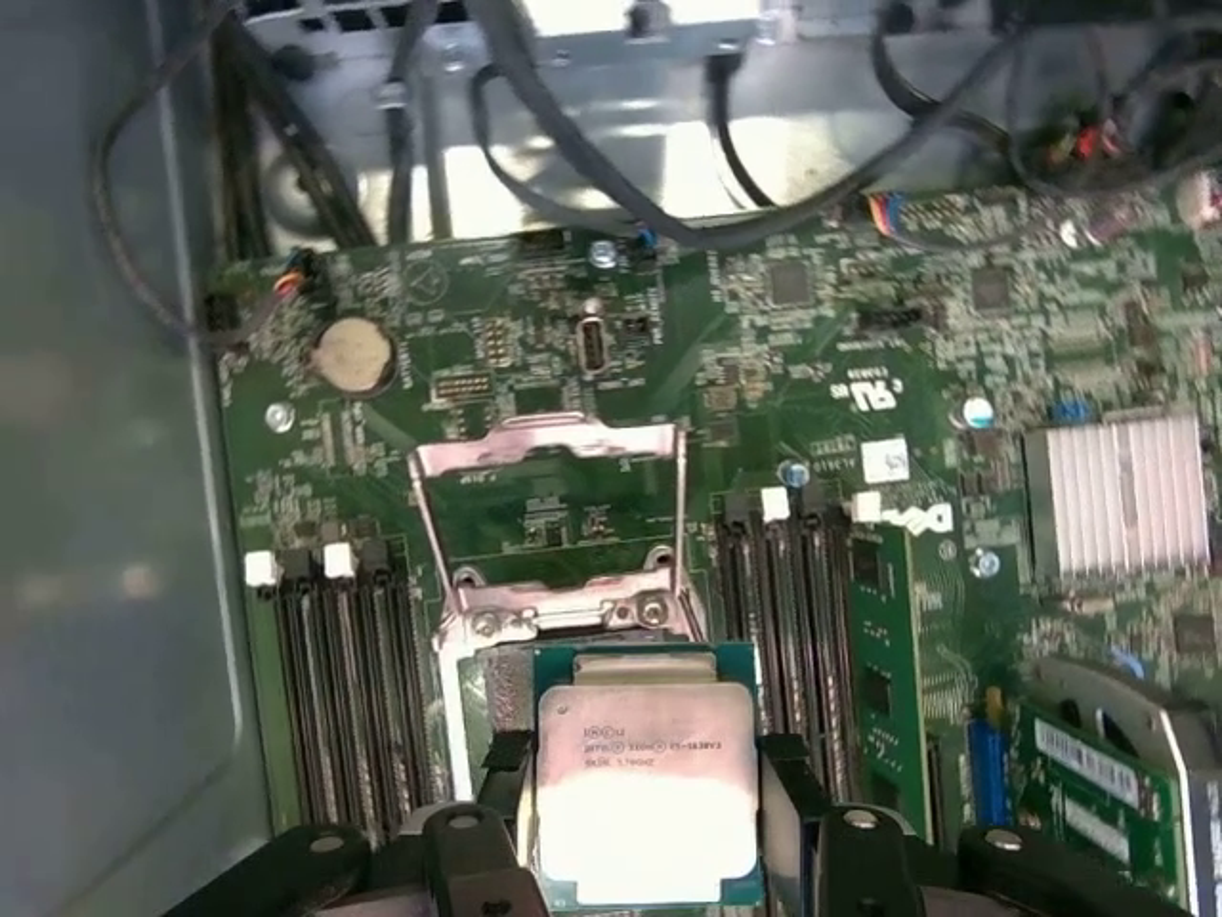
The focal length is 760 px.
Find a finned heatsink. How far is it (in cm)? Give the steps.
Pixel: (1117, 488)
Endpoints: (1031, 507), (1204, 489)
Span in the image = √((1204 - 1031)² + (507 - 489)²) = 174 px
True span ≈ 5.0 cm
Distance from the camera = focal length × true span / span in the image = 760 × 5.0 / 174 = 21.8 cm
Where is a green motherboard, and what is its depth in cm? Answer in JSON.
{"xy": [863, 396], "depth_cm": 21.7}
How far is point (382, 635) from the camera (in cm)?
21.2
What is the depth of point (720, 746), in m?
0.148
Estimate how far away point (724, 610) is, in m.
0.215
